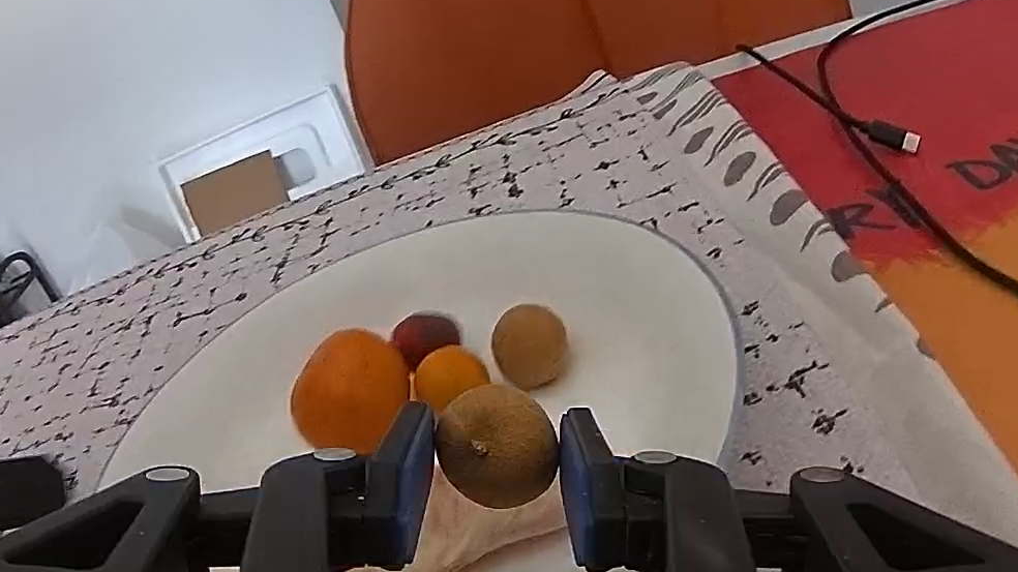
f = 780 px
> When painting this scene from back to front, would the brown kiwi-like fruit at <496, 446> be painted before the brown round fruit at <529, 345>?
no
> A rangefinder aimed at the red fruit at <423, 332> accidentally measured the brown kiwi-like fruit at <496, 446> instead. Is the resulting reading for the red fruit at <423, 332> too high or too low?
too low
